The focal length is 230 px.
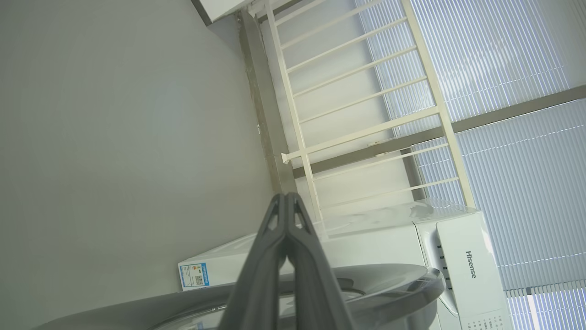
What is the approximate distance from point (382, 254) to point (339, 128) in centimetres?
89.0

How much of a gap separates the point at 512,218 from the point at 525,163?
0.862ft

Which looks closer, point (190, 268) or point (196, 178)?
point (190, 268)

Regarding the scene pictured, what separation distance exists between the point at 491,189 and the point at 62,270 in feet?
5.072

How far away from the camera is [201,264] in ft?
2.057

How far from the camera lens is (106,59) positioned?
25.97 inches

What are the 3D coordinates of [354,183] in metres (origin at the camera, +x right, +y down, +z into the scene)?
(0.345, 0.135, 1.240)

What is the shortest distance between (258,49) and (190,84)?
660 millimetres

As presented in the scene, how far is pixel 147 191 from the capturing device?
2.167 ft

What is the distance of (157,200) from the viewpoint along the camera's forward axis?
26.80 inches

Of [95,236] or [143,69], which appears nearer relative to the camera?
[95,236]

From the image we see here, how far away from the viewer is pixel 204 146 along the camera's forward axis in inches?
36.98

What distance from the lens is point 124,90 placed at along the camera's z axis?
0.687 meters

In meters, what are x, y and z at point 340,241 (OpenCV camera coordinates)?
(0.104, 0.177, 0.480)

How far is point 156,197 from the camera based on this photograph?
68.2 centimetres

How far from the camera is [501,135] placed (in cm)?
102.5

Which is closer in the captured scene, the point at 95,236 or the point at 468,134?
the point at 95,236
